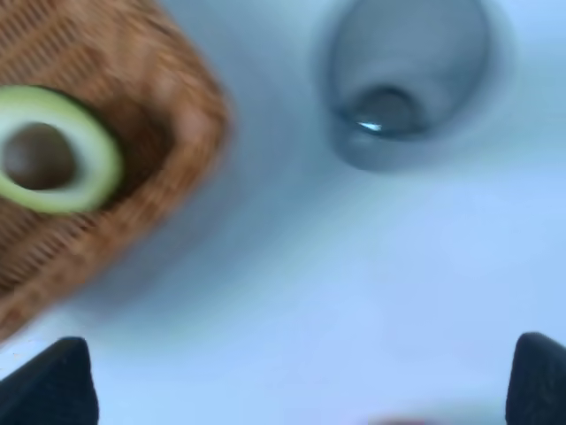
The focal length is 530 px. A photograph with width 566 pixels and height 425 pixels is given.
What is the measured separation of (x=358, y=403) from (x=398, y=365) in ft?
0.099

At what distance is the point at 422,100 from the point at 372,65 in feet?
0.116

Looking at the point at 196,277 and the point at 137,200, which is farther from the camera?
the point at 196,277

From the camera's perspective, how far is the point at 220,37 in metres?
0.324

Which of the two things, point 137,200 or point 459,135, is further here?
point 459,135

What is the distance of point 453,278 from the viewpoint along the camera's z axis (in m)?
0.295

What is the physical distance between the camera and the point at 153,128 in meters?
0.313

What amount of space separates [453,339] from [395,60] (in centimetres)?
16.1

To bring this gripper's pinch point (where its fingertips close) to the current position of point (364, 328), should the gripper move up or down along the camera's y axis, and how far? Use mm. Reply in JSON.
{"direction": "down", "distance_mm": 32}

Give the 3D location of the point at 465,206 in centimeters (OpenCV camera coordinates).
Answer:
(10.3, -0.5, 29.9)

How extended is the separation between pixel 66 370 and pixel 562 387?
3.68 inches

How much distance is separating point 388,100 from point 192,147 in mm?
123

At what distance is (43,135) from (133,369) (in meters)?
0.138

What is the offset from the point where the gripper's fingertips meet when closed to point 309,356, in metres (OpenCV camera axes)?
(0.011, 0.048, 0.178)

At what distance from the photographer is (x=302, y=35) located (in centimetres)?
31.9

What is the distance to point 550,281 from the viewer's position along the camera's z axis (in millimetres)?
290

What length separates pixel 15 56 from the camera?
32.4cm

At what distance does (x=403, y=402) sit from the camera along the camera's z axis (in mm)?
291

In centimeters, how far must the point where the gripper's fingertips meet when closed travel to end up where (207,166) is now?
14.6

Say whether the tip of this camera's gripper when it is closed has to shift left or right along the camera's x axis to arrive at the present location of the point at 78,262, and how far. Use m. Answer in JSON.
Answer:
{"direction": "left", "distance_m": 0.098}

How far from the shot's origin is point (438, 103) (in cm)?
30.7

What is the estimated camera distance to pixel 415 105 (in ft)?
1.010

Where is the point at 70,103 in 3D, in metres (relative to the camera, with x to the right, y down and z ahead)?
(-0.103, -0.055, 0.262)

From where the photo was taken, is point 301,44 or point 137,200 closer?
point 137,200

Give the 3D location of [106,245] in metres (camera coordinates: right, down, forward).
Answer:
(-0.080, 0.014, 0.247)
